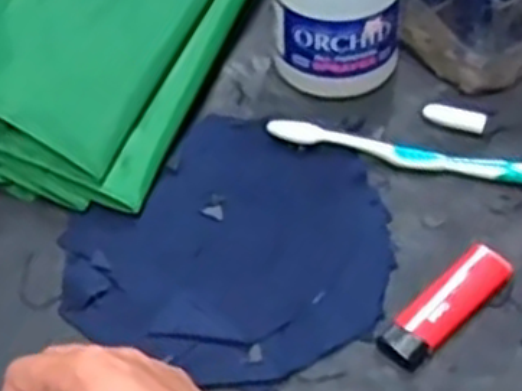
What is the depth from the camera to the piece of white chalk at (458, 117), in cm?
59.1
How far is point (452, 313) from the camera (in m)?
0.50
